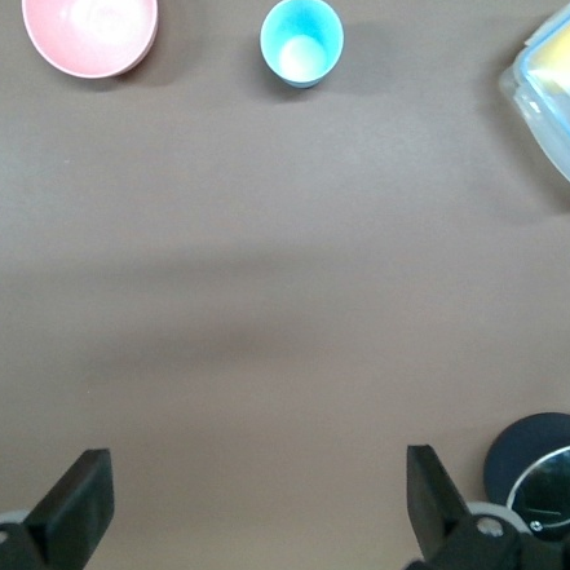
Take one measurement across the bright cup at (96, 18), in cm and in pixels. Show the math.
True span ≈ 13.3 cm
Edge pixels: (23, 18), (157, 18)
Span in the image = 157 − 23 = 134 px
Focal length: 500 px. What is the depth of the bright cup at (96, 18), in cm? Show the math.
Depth = focal length × true span / span in the image = 500 × 13.3 / 134 = 49.6 cm
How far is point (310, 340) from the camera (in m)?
0.598
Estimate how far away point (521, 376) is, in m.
0.597
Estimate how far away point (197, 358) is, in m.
0.607
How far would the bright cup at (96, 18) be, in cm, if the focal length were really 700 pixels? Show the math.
Depth = focal length × true span / span in the image = 700 × 13.3 / 134 = 69.5 cm
